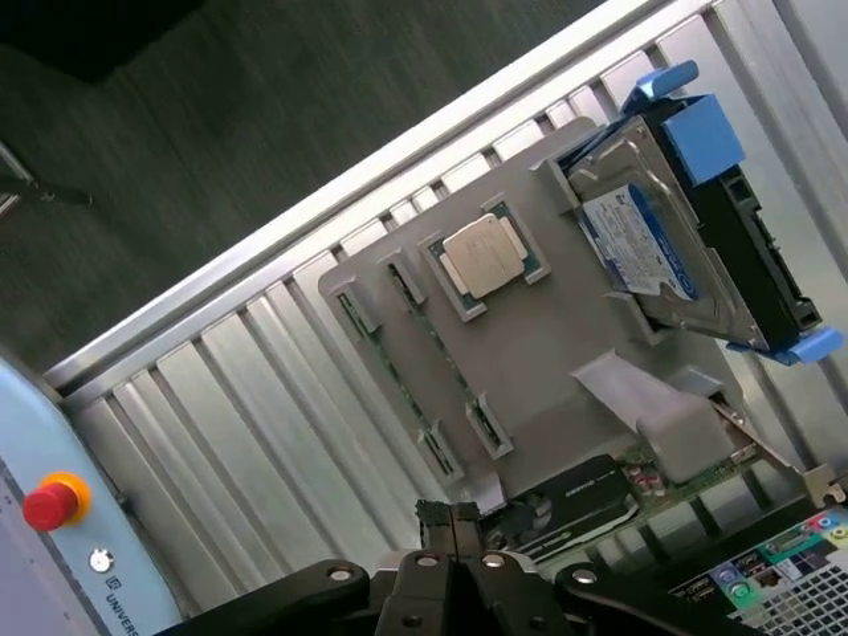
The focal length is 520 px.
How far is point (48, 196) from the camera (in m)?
1.099
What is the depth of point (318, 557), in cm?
38.1
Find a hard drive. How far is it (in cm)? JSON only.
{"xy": [681, 241], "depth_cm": 20.8}
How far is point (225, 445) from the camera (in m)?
0.375
